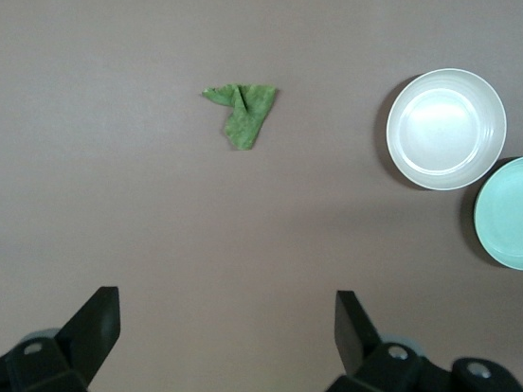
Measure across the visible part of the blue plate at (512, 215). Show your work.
True size ≈ 18.2 cm
Opposite edges: (512, 161), (512, 267)
Size in the image = 267 − 161 = 106 px
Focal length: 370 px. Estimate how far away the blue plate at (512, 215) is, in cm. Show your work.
Distance = focal length × true size / size in the image = 370 × 18.2 / 106 = 63.5 cm
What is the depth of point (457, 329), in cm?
65.1
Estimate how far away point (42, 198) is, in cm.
62.1
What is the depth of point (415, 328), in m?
0.650
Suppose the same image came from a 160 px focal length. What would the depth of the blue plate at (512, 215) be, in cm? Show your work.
Distance = focal length × true size / size in the image = 160 × 18.2 / 106 = 27.5 cm
